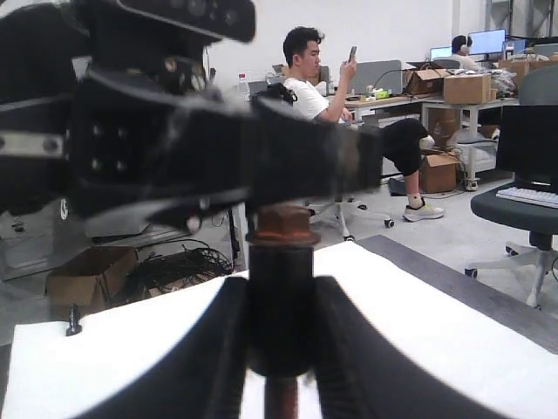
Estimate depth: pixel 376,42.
453.0 centimeters
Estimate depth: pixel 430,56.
475.6 centimeters
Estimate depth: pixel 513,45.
466.2 centimeters
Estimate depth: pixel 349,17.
436.4 centimeters
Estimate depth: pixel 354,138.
14.6 centimeters
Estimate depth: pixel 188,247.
275.0 centimeters
